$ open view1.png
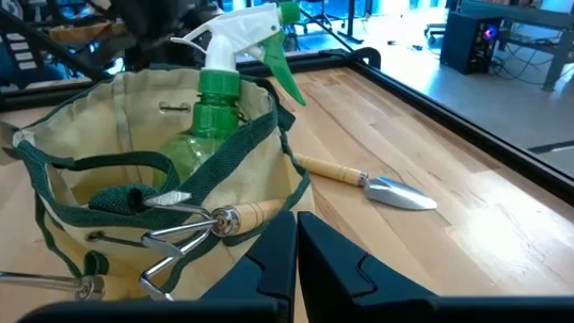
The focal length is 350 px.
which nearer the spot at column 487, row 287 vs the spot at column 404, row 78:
The spot at column 487, row 287
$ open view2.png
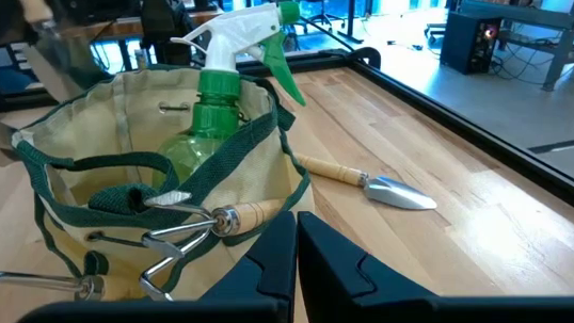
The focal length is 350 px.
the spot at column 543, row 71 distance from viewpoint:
301 cm
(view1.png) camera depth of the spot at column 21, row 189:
42 cm
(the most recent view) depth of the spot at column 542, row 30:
298 cm
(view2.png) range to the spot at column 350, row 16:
439 cm
